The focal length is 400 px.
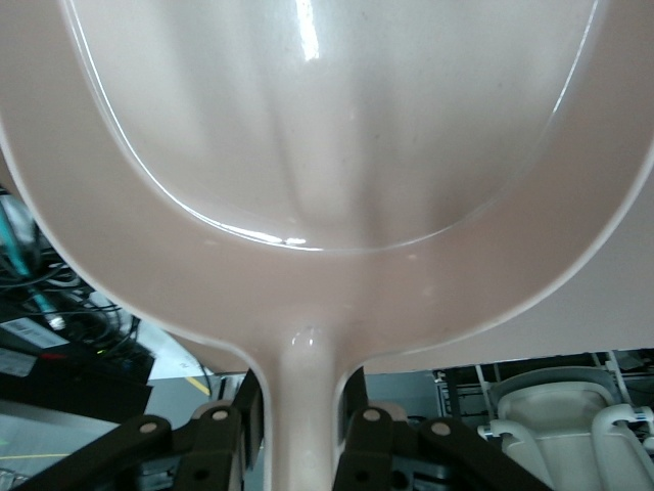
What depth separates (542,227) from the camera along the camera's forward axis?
0.162 meters

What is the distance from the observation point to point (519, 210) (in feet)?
0.574

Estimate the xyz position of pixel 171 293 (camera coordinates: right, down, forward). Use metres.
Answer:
(-0.065, 0.018, 0.162)

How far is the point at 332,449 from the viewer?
0.428ft

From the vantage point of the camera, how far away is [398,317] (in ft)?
0.559

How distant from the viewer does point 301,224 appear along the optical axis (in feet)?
0.663

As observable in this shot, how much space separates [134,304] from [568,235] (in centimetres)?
16.6

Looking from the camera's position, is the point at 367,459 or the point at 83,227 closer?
the point at 367,459

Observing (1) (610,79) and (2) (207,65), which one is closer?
(1) (610,79)

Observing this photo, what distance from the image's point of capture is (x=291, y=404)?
0.135 metres

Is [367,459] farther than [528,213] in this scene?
No

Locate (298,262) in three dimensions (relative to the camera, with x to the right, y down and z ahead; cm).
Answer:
(-1.5, 0.6, 19.7)

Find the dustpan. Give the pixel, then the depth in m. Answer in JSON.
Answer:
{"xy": [328, 153], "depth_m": 0.190}

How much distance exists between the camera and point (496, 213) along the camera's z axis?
0.603 ft

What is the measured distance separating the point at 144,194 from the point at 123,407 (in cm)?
60.0

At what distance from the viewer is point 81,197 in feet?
0.505

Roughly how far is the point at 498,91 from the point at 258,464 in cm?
17.8

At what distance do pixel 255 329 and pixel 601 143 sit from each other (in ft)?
0.498
